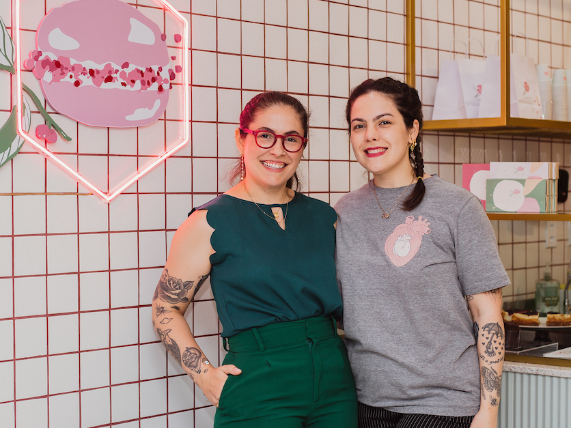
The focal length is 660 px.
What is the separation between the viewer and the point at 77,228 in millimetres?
2109

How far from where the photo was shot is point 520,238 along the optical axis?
2.78 m

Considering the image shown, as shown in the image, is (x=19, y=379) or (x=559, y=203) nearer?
(x=19, y=379)

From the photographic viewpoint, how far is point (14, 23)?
1.97 m

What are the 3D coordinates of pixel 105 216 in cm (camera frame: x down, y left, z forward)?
(1, 59, 216)

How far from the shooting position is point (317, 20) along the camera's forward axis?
8.73 ft

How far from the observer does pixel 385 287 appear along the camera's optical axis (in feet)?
5.97

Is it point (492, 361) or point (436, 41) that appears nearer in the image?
point (492, 361)

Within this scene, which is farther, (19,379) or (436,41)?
(436,41)

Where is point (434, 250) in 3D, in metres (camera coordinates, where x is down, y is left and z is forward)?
(0.10, -0.41, 1.80)

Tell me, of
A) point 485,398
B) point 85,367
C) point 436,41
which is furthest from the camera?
point 436,41

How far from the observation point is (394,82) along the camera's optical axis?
1893 millimetres

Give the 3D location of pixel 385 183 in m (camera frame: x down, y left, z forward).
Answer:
(-0.09, -0.29, 1.93)

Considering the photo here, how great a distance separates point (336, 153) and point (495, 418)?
4.22ft

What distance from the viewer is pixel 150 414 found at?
7.42 feet

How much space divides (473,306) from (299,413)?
0.56m

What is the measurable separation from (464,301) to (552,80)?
1704 mm

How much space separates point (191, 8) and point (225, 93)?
0.32 m

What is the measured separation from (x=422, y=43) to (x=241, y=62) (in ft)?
3.27

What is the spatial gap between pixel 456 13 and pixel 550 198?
1040mm

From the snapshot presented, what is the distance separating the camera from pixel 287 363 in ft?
5.81

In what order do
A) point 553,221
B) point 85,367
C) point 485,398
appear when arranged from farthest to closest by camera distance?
1. point 553,221
2. point 85,367
3. point 485,398

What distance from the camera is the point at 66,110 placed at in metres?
2.06
